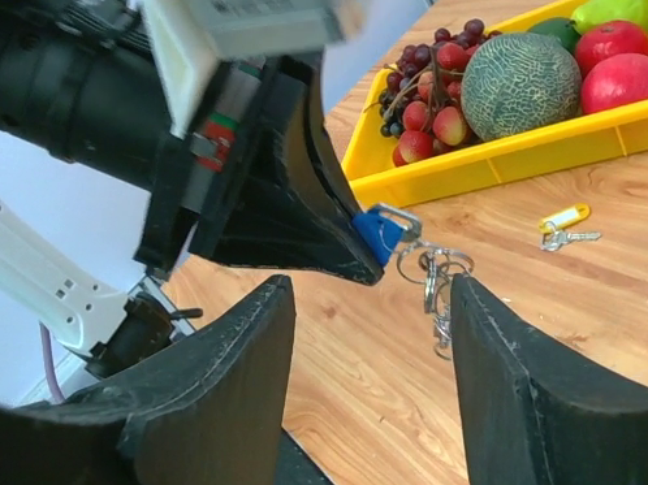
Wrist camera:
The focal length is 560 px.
**If the image is split into two equal columns numbered 0 and 1 from the right, which holds the yellow tag @ <562, 220>, column 0 or column 1? Return JSON.**
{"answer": "column 0"}

**If a depth image from this camera shows near things brighter, would the blue tag @ <379, 230> appear brighter than the yellow tag @ <562, 220>? Return JSON.**
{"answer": "yes"}

**Pushing the blue tag @ <379, 230> in a straight line until it touches the yellow tag @ <562, 220>: which way does the blue tag @ <379, 230> travel in the camera's view, left or right? Return JSON.**
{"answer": "right"}

